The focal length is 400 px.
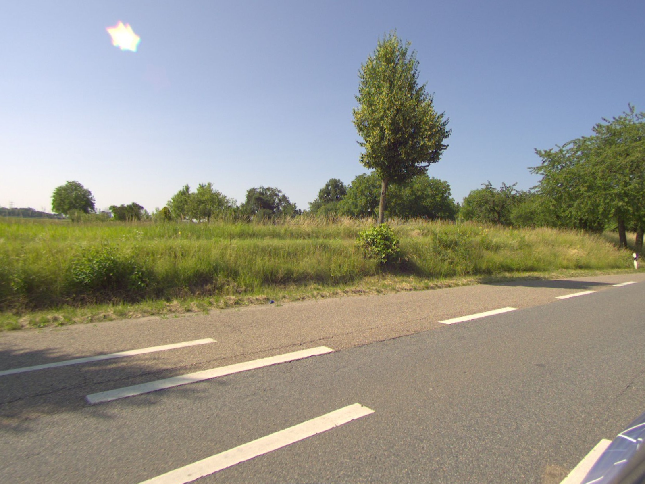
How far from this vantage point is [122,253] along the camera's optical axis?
32.7ft

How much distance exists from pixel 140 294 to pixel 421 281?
30.9 ft

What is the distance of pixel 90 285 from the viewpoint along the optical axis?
8974mm

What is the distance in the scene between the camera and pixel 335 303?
948cm

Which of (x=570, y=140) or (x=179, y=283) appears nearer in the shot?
(x=179, y=283)

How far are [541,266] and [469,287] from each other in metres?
10.3

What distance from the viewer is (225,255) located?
11857mm

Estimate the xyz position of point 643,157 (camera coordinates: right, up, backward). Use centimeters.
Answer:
(2212, 559, -2827)

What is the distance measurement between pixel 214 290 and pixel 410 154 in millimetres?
8197

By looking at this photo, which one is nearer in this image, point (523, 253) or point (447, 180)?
point (523, 253)

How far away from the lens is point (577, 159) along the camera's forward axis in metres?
34.1

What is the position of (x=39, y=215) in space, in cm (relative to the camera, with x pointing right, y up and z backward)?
(-984, 90, -1360)

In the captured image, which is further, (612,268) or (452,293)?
(612,268)

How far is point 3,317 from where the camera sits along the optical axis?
6.93 meters

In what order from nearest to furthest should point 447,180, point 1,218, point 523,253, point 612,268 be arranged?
point 1,218
point 523,253
point 612,268
point 447,180

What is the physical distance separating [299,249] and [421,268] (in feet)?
17.7

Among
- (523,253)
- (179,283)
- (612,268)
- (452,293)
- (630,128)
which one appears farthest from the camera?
(630,128)

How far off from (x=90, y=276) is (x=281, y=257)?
17.9 ft

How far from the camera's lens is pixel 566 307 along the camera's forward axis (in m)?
9.81

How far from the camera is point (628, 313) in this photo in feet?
29.8

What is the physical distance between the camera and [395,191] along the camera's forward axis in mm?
66858

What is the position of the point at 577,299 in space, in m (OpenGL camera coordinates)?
(6.89, -1.50, -11.09)

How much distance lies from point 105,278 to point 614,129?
120 ft
